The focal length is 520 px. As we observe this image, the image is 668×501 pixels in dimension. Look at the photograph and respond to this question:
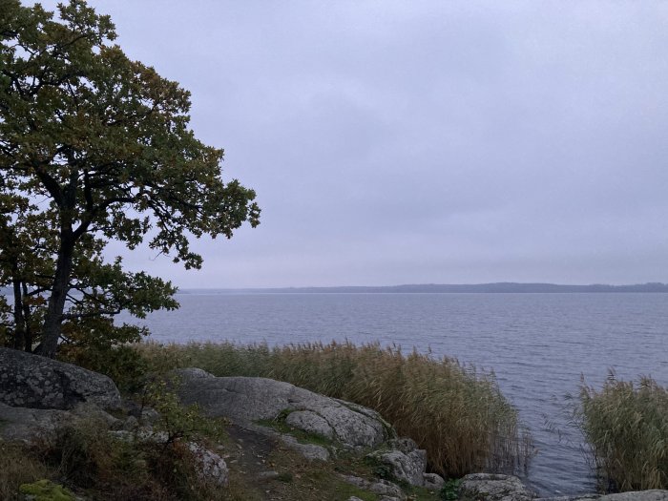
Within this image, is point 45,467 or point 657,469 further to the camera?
point 657,469

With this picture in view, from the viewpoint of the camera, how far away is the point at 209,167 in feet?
37.5

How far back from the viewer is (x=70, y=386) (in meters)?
9.98

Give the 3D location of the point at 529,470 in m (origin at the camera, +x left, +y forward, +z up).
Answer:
(-6.06, 16.25, -6.84)

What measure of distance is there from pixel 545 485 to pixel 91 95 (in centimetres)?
1608

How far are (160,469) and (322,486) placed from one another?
3.62m

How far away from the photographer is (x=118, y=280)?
11875mm

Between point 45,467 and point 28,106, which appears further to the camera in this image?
point 28,106

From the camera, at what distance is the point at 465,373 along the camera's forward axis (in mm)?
16797

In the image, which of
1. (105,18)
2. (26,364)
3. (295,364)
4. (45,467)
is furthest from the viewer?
(295,364)

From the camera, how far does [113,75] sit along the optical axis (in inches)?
484

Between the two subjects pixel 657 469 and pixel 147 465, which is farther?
pixel 657 469

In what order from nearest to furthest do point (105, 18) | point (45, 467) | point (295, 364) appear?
point (45, 467), point (105, 18), point (295, 364)

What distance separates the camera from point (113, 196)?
13211 mm

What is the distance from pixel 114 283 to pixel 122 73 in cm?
498

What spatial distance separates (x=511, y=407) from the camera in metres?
16.8

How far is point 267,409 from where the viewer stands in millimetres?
13117

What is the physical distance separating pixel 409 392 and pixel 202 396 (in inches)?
224

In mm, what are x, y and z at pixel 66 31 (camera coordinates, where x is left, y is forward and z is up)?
(6048, 11828, 4938)

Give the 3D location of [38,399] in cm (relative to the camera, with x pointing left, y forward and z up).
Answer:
(546, 967, -275)

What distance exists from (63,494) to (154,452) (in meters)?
1.48

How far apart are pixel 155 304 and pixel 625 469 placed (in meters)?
12.2

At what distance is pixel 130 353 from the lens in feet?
42.0
